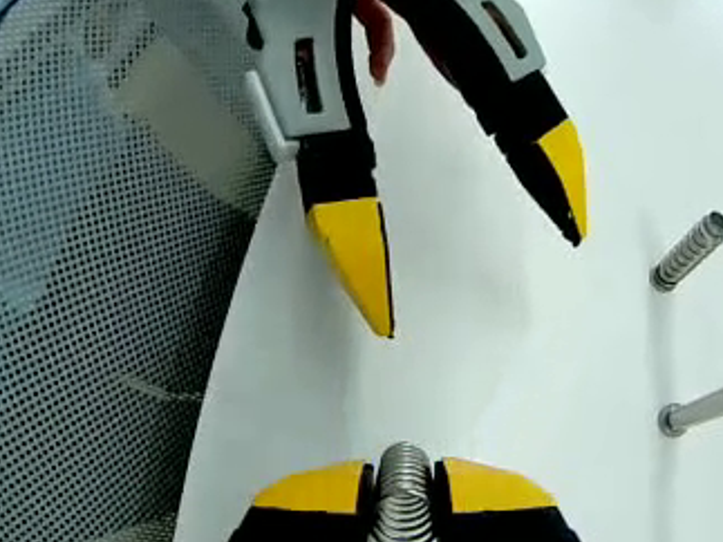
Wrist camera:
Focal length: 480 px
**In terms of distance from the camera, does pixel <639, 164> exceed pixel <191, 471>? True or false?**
True

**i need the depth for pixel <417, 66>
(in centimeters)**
29.7 centimeters

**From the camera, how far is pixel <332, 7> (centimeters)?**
13.8 centimeters

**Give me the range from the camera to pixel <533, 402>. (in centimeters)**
19.5 centimeters

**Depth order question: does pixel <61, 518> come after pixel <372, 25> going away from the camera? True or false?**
False

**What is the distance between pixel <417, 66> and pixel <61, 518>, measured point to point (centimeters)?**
33.3 centimeters

